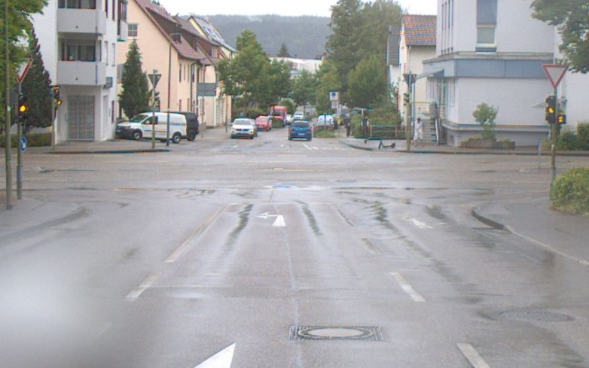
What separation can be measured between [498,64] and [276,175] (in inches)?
960

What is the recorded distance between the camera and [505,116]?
2689 inches

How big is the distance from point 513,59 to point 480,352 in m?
60.2

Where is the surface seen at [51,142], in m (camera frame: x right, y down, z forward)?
(-13.05, -2.13, 65.64)

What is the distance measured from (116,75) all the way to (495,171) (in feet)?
117

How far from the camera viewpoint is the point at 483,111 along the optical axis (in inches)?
2524

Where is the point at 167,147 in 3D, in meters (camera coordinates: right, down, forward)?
(-6.91, -1.93, 66.40)

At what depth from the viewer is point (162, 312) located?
11.2 m

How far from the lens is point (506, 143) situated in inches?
2526

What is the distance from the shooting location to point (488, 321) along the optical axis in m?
11.0

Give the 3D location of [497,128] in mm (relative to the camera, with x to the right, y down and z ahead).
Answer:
(11488, -3012, 68433)

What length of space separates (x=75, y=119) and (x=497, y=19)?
81.6 feet

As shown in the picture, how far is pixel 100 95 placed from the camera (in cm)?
7085

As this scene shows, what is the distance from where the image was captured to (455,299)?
12.6m

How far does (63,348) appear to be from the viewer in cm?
917

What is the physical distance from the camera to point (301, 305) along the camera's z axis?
38.4 feet

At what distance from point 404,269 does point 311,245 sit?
11.4ft
